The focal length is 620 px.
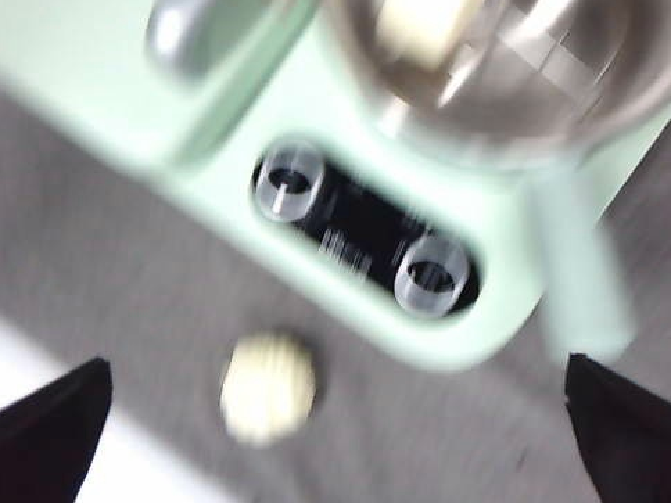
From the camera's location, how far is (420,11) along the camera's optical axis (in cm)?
26.5

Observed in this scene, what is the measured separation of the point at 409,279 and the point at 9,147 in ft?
0.94

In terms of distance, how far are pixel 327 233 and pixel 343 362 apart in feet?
0.31

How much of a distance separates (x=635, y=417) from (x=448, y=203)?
0.749 ft

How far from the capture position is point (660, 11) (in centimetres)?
24.1

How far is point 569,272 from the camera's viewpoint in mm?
247

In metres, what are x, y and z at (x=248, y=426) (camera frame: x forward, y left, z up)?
(0.360, 0.049, -0.099)

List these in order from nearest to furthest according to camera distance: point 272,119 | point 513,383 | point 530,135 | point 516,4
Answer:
point 530,135, point 516,4, point 272,119, point 513,383

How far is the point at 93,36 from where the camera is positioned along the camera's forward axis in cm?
31.4

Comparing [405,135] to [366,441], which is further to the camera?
[366,441]

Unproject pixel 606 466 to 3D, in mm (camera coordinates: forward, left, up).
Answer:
(108, -46, -36)

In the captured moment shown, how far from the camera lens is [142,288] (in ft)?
1.31

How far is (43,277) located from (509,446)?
30.6 centimetres

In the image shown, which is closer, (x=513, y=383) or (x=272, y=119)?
(x=272, y=119)

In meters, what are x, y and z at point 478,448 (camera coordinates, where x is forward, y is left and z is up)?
(0.367, -0.083, -0.114)

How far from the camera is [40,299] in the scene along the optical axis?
0.41 meters

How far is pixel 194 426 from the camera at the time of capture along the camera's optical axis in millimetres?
390

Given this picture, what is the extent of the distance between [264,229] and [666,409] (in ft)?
0.83

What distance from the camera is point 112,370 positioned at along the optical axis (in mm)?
398

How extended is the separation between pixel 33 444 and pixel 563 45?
263mm

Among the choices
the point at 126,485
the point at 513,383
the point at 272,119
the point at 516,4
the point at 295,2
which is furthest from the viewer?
the point at 126,485

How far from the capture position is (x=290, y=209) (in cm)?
31.4

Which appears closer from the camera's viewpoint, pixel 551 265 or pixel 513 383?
pixel 551 265
